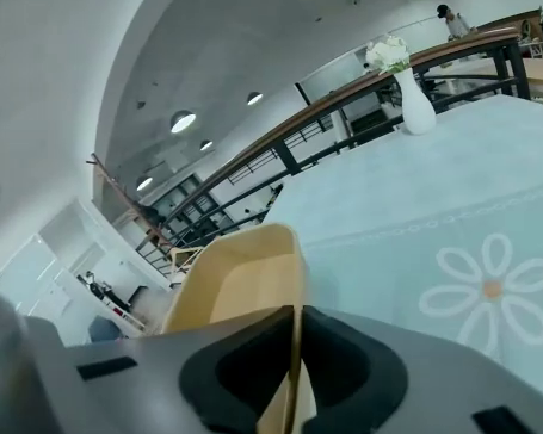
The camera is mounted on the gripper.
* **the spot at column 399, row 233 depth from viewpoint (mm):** 240
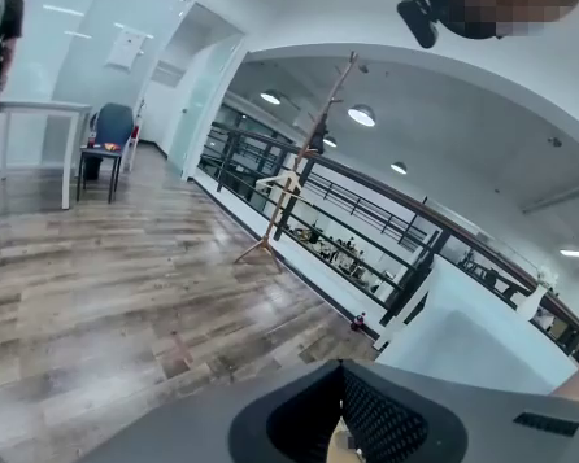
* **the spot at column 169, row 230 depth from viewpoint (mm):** 1569
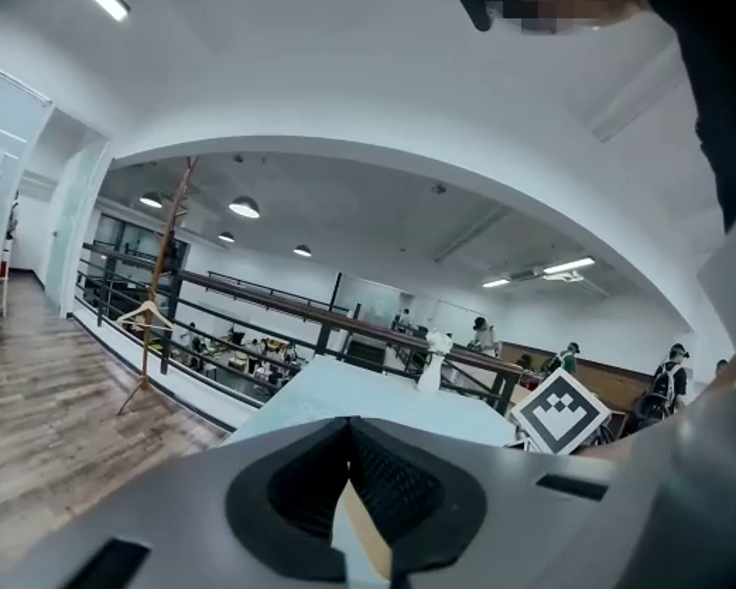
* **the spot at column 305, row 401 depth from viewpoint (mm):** 572
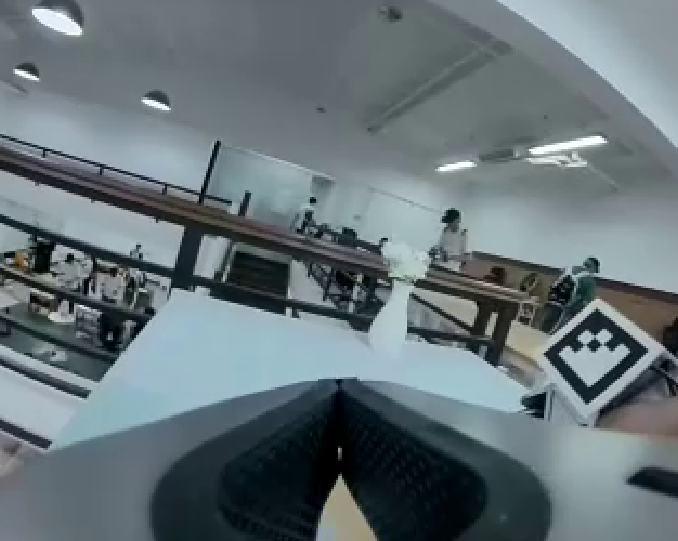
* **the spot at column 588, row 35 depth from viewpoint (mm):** 1129
